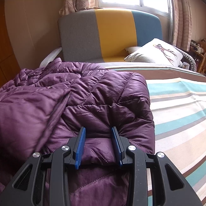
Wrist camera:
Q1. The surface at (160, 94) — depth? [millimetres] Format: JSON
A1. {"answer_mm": 192}

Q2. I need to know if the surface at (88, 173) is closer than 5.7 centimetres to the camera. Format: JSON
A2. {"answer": false}

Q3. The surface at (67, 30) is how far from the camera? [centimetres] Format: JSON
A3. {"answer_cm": 70.1}

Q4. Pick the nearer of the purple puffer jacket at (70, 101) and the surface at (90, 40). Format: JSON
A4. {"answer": "purple puffer jacket at (70, 101)"}

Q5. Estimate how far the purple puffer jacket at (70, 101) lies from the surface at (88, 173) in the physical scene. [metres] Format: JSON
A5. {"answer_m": 0.104}

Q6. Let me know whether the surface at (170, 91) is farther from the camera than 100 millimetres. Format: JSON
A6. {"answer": true}

